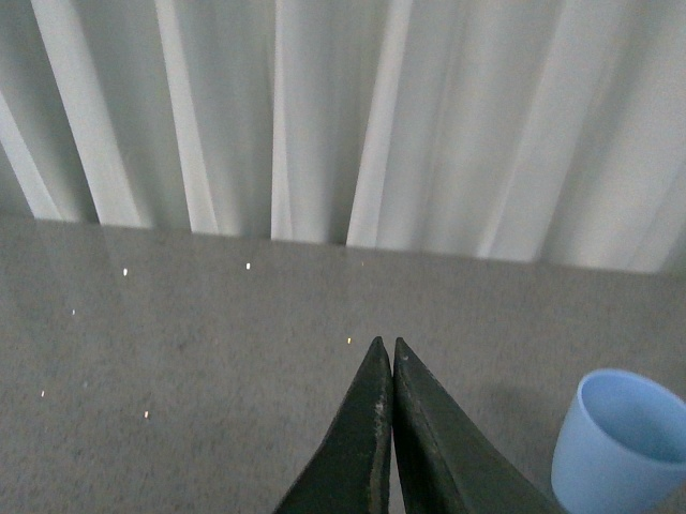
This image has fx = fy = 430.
Please report the up or down distance, in the wrist camera image, between the gripper's pointing line and the blue cup at (x=620, y=450).
=> 6.7 inches down.
Gripper needs to go left or right to reach the blue cup at (x=620, y=450)?
=> Right.
How far ahead of the fingertips is the blue cup at (x=620, y=450), measured along the gripper's pointing direction?
=> 3.8 inches.
